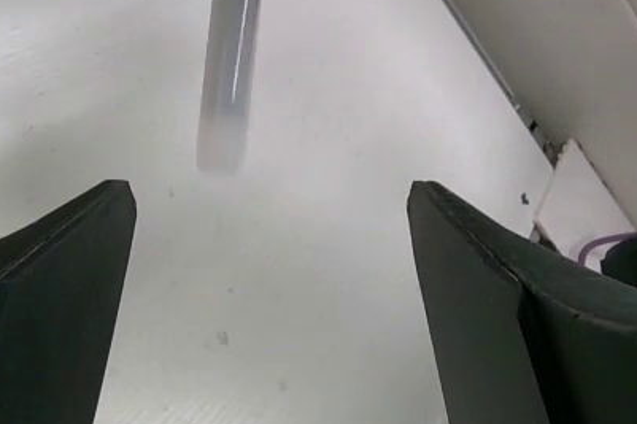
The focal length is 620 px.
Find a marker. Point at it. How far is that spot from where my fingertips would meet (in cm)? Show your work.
Where the fingertips would meet: pixel (269, 192), depth ≈ 14.9 cm
Marker: pixel (229, 53), depth ≈ 20.3 cm
Forward = object depth - fingertip depth = 20.3 - 14.9 = 5.4 cm
Right of the fingertips ≈ -1.5 cm
Down from the fingertips ≈ -4.0 cm
Straight-line distance = √(forward² + right² + down²) = √(5.4² + (-1.5)² + (-4.0)²) = 6.9 cm
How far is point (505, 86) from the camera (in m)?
0.731
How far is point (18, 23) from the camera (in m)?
0.328
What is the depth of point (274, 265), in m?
0.375
